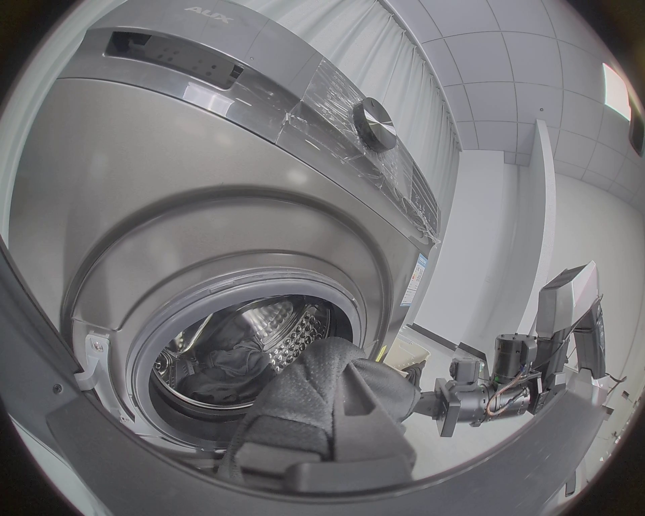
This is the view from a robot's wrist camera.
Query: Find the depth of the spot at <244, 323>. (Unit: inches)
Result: ~18.8 in.
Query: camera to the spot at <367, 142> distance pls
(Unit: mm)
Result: ~145 mm.
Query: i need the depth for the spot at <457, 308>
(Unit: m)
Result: ~1.837 m.
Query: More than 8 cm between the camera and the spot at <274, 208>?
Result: Yes.
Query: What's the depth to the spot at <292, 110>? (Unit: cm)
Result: ~10.3 cm.
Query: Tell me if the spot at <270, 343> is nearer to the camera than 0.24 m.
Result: No.
